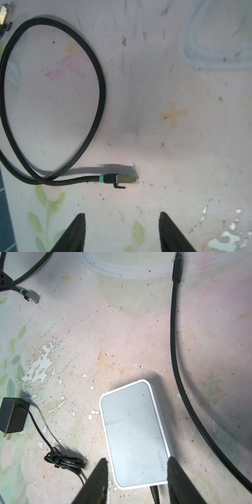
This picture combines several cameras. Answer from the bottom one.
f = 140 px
> vertical offset, wrist-cam image, gripper line to the thin power lead at column 154, row 492
Give it in m. Answer in JSON. Count up as positive.
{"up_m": -0.08}
> What about the white TP-Link switch at column 133, row 430, within 0.1 metres of the jaw tips? Answer in JSON.
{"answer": true}
> Relative to the gripper, is the thin power lead at column 154, row 492 on the left? Answer in JSON.
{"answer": false}
> Is the thin power lead at column 154, row 492 beyond where the jaws end up after a 0.05 metres advance along their pointing direction? Answer in JSON.
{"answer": false}
